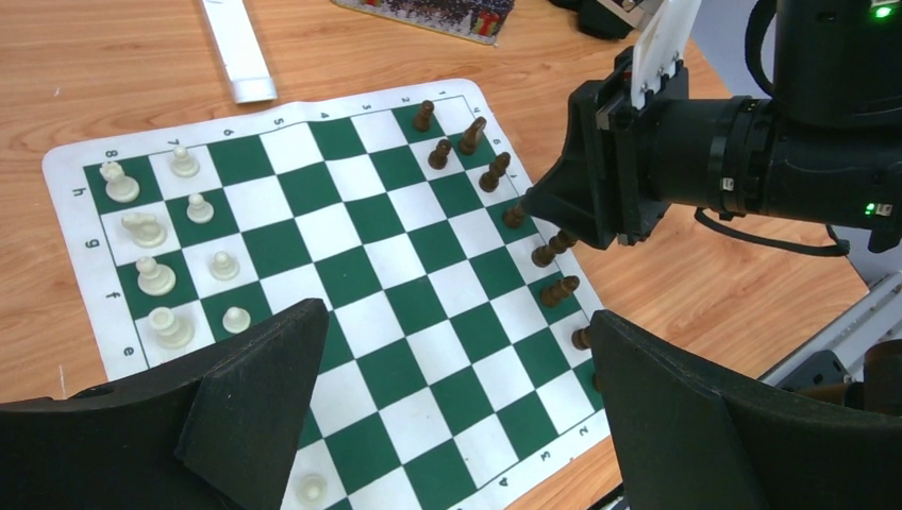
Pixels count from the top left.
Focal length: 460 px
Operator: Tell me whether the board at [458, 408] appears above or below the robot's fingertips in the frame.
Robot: below
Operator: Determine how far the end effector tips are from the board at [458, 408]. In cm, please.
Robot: roughly 19 cm
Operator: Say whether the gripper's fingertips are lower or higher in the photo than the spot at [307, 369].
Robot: higher
